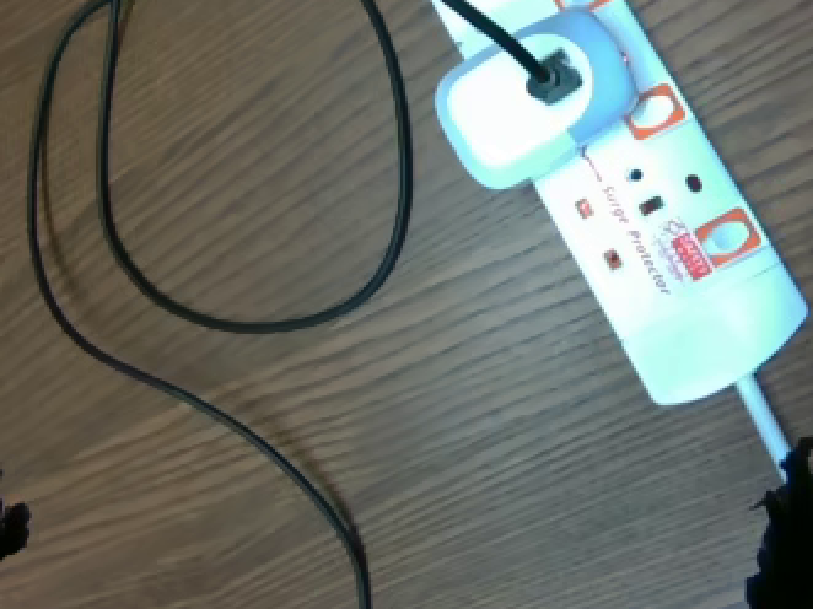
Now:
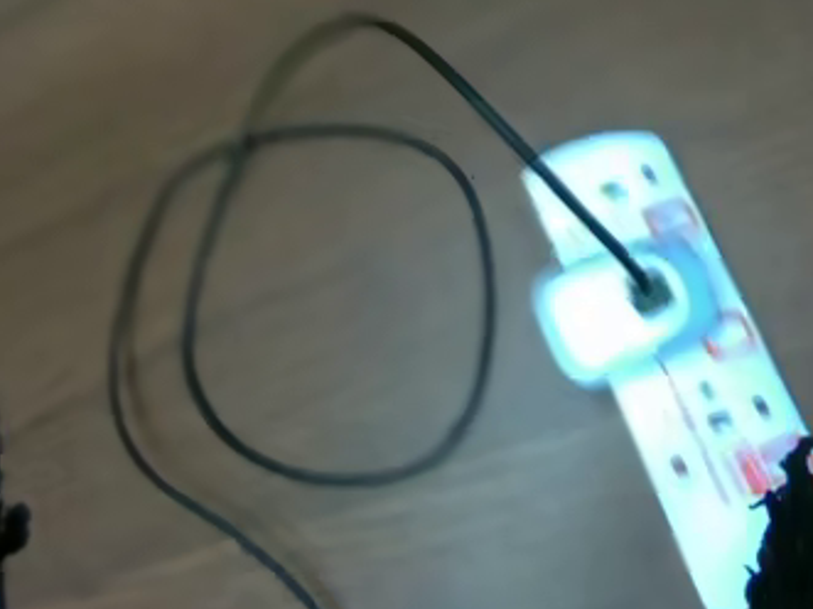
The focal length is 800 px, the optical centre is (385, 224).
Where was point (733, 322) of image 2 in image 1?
[658, 97]
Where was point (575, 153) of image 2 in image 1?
out of view
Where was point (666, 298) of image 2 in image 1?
[575, 83]
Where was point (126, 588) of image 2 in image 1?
[96, 458]
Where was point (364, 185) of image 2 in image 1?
[256, 11]
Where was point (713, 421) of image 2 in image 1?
[645, 209]
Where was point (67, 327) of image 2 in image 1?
out of view
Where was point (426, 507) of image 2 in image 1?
[368, 338]
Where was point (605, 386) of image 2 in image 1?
[528, 188]
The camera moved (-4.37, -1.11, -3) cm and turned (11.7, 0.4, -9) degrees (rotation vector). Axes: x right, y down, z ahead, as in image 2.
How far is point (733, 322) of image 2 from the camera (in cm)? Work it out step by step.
In image 1: (658, 97)
Lens distortion: small
Without the rotation = (658, 97) rotated by (-11.7, -0.4, 9) degrees = (654, 304)
Shift in x = 654 - 733 = -79 px
Pixels from centre = 654 - 385 = 269 px
Depth = (focal length × move right - pixels from centre × move ahead) / shift = (800 × (-4.37) - 269 × (-3)) / (-79) = (-3496 - (-807)) / (-79) = -2689 / (-79) = 34.0 cm
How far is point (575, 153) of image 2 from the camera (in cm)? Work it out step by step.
In image 1: out of view, so can't triangulate
Depth ≈ 37.2 cm
